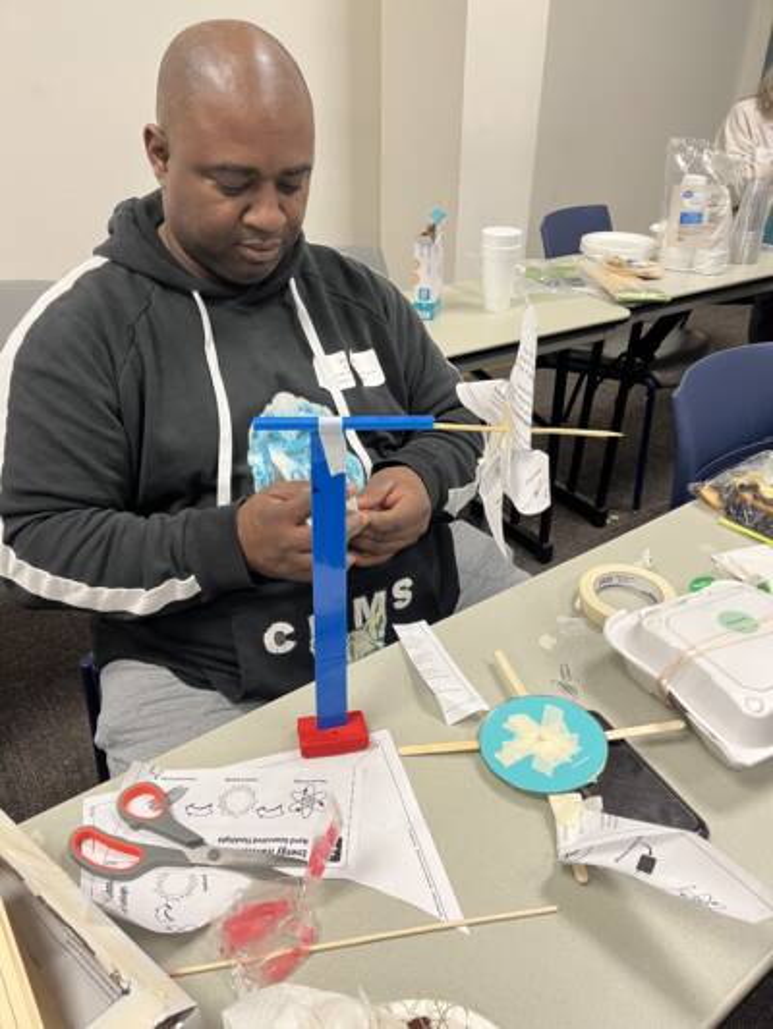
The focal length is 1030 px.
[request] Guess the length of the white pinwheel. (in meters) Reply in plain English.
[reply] 0.193 m, roughly.
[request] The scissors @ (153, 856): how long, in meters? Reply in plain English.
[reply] I'd put the scissors @ (153, 856) at 0.171 m.
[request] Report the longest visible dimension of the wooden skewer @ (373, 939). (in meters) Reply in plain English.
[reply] Probably 0.276 m.
